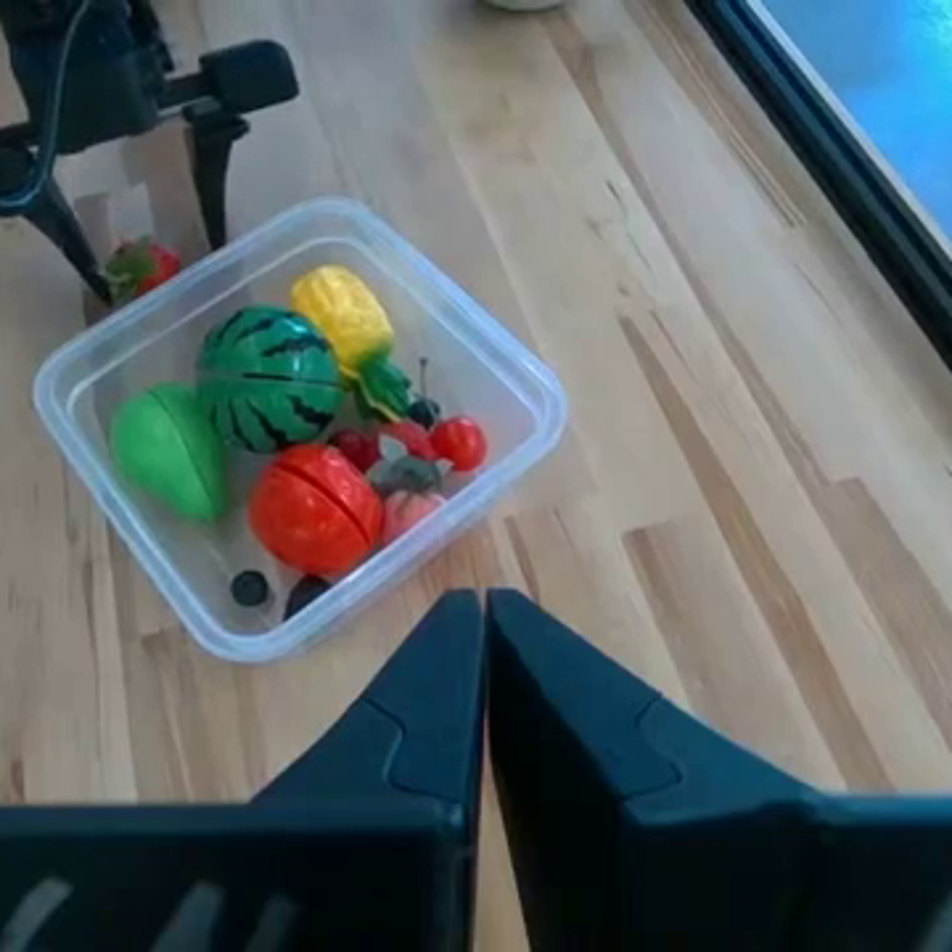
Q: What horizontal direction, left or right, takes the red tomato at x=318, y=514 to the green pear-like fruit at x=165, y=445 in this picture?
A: left
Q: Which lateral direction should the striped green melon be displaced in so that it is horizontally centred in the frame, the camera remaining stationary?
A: right
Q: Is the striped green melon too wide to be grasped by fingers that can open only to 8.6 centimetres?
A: No.
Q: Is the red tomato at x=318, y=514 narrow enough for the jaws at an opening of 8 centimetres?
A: Yes.
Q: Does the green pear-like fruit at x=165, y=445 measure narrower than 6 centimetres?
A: Yes.
